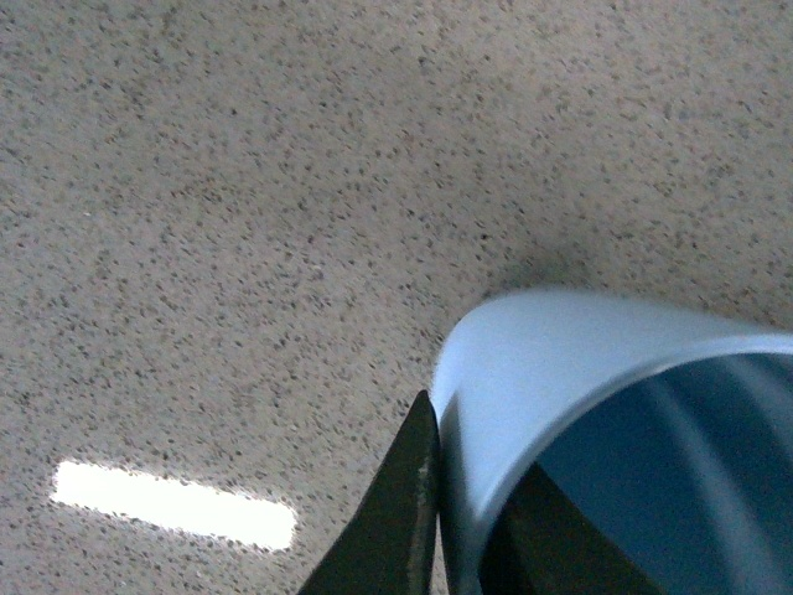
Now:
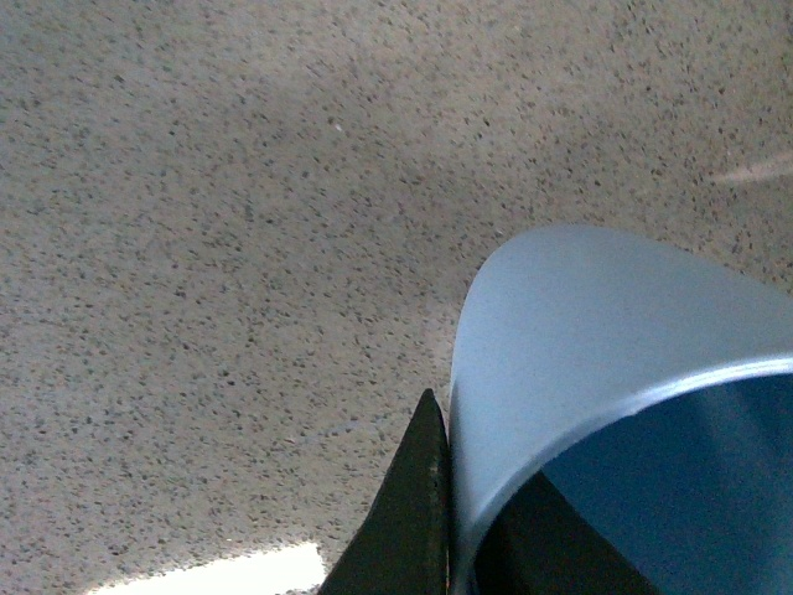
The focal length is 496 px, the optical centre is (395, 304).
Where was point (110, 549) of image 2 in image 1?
out of view
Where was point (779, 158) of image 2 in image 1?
out of view
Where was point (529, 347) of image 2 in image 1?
moved
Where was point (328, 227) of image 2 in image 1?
out of view
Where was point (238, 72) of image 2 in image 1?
out of view
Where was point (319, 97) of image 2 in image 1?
out of view
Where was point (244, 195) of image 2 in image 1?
out of view
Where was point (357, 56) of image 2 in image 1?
out of view
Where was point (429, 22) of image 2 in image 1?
out of view
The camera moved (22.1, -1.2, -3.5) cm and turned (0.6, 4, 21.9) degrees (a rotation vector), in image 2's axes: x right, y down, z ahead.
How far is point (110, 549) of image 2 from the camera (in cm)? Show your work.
Match in image 1: out of view, so can't triangulate
Depth ≈ 22.6 cm
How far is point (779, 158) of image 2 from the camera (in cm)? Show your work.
Match in image 1: out of view, so can't triangulate
Depth ≈ 21.1 cm
